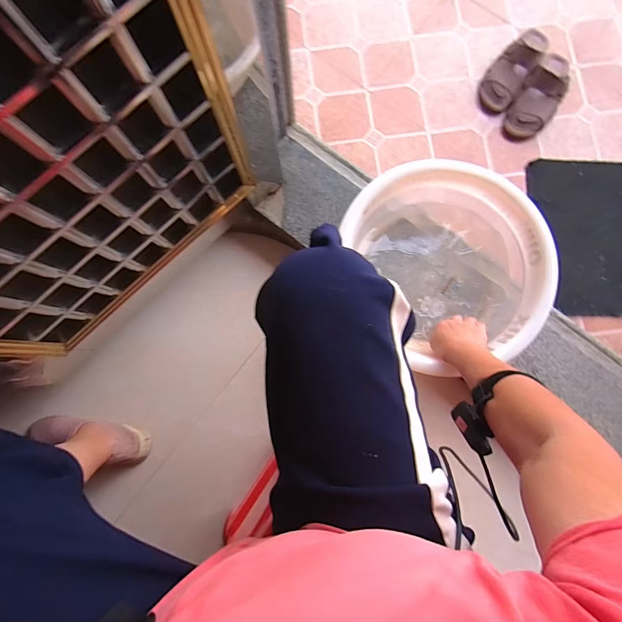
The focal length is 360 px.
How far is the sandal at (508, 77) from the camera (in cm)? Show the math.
Opposite edges: (537, 29), (483, 109)
True size: about 23.8 cm
Size in the image = sqrt((537 - 483)^2 + (109 - 29)^2) = 97 px
Distance from the camera = focal length * true size / size in the image = 360 * 23.8 / 97 = 88.3 cm
